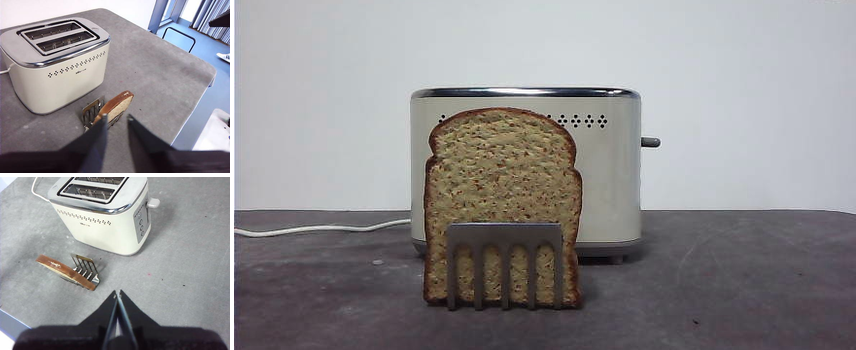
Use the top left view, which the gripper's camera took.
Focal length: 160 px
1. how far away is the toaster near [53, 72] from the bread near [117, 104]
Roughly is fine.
15 cm
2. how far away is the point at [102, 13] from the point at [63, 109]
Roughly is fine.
75 cm
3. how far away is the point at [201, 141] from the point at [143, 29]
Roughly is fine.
71 cm
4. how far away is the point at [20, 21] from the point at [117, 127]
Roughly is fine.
66 cm
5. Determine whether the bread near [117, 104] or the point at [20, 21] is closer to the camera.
the bread near [117, 104]
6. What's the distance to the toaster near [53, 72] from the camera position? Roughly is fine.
35 cm
